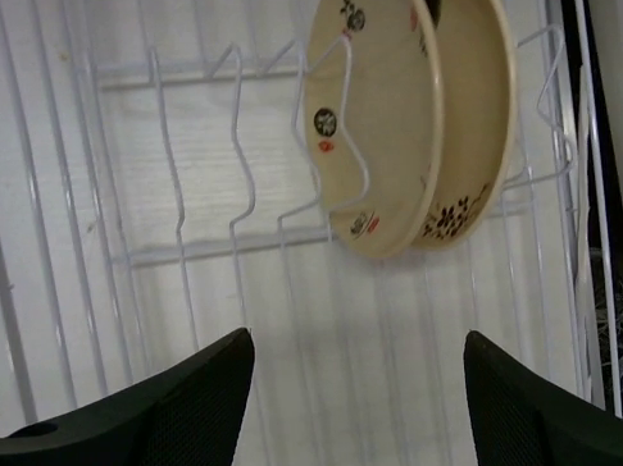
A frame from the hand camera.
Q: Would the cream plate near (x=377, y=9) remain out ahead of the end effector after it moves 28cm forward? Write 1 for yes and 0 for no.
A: 0
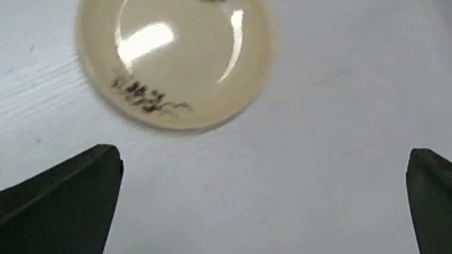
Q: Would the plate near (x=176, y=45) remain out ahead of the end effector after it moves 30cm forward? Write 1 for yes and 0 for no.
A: 0
